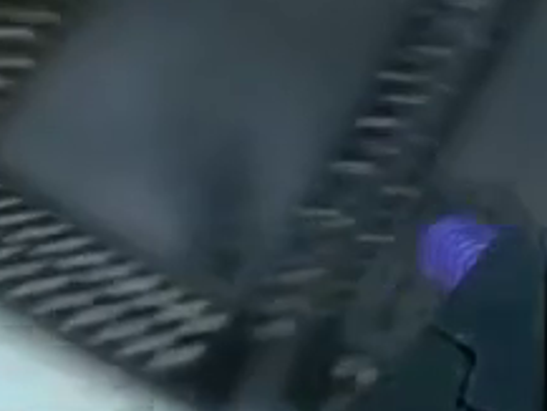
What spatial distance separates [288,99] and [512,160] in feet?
0.217

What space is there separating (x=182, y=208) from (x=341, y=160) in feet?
0.148

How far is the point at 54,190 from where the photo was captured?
0.789ft

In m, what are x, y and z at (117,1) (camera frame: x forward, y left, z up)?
(0.238, 0.042, 0.057)

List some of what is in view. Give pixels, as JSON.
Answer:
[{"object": "mesh trays", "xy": [301, 92]}]

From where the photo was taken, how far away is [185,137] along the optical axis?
0.238 metres

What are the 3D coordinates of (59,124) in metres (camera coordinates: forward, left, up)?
(0.240, 0.056, 0.023)

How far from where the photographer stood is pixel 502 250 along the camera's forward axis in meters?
0.093

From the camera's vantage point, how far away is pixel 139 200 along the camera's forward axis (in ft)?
0.784

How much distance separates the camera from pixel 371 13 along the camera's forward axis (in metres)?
0.232

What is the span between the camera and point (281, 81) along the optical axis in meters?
0.235

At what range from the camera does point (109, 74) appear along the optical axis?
0.783 ft

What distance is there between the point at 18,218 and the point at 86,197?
0.017 meters

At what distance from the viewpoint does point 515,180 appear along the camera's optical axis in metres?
0.227

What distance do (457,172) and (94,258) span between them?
0.101 meters
